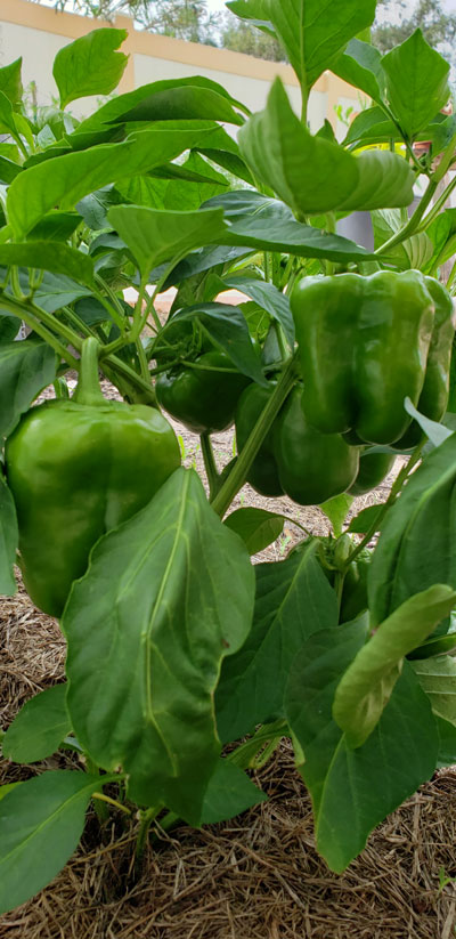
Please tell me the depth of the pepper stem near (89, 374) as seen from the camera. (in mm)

Around 575 mm

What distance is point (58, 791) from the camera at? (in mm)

Around 639 mm

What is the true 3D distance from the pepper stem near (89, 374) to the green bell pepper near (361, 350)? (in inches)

Around 5.5 in

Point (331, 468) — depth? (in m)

Around 0.651 m

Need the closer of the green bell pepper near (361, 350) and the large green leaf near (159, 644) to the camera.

The large green leaf

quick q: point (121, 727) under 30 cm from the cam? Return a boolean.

False

